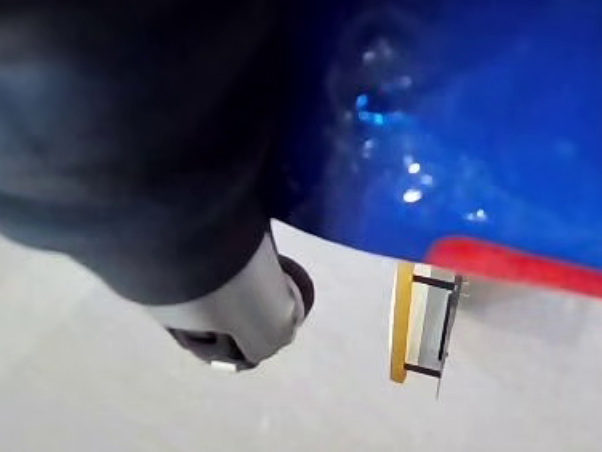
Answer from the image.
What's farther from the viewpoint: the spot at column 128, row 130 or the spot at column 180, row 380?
the spot at column 180, row 380
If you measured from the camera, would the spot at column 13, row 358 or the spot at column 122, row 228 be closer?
the spot at column 122, row 228
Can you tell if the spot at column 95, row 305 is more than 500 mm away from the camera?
yes
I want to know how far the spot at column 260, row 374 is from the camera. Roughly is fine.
696 mm
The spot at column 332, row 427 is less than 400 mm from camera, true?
no
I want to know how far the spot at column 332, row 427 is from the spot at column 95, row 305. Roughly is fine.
390 mm
